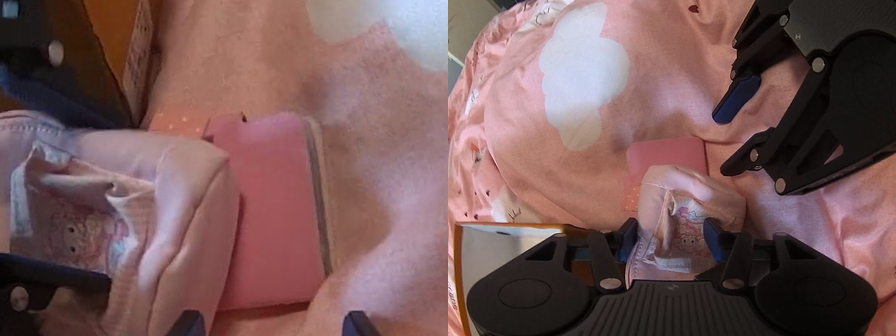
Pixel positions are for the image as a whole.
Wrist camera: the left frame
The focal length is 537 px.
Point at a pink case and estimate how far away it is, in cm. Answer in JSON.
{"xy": [277, 209], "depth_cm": 18.5}
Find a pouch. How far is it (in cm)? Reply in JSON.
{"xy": [176, 202], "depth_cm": 16.7}
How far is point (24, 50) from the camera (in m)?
0.148
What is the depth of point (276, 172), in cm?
18.8
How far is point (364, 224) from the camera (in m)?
0.172
